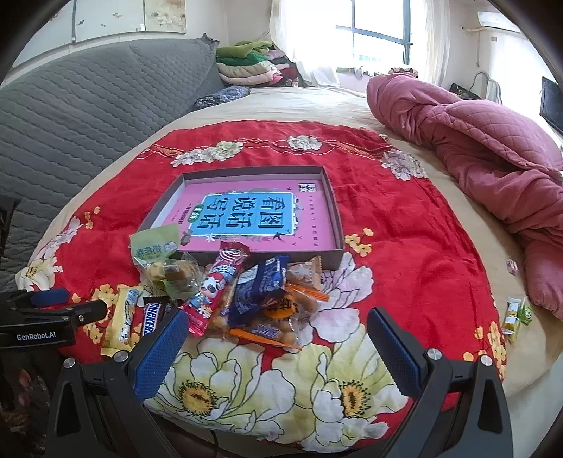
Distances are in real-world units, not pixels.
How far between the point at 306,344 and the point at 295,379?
0.124 feet

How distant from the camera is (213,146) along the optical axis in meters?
0.567

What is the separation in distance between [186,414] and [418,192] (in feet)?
1.800

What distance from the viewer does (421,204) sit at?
357mm

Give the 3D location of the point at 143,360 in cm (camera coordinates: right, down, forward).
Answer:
(-5.2, 4.4, 6.3)

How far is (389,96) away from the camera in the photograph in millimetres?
552

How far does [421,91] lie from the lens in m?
0.479

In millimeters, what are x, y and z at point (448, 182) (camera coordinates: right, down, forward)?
(470, -176, 443)

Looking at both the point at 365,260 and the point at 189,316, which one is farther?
the point at 365,260

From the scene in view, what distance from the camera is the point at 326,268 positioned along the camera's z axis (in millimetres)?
267

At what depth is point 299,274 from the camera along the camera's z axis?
24.0 centimetres

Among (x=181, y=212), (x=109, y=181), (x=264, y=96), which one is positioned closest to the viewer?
(x=181, y=212)

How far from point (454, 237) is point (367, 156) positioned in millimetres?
297

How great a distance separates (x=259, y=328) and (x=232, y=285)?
5.9 cm

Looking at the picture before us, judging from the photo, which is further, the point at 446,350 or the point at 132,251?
the point at 132,251

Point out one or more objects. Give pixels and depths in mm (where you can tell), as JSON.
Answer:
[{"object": "green bag", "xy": [151, 245], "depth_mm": 245}, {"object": "rumpled pink quilt", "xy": [493, 141]}, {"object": "shallow grey box", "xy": [336, 215], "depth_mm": 298}, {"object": "yellow bar", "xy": [123, 319], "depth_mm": 188}, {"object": "blue pack", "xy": [262, 285], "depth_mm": 197}, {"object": "red wrapper", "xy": [215, 285], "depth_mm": 197}]

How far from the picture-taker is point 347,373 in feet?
0.560

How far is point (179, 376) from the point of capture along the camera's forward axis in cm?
17.2
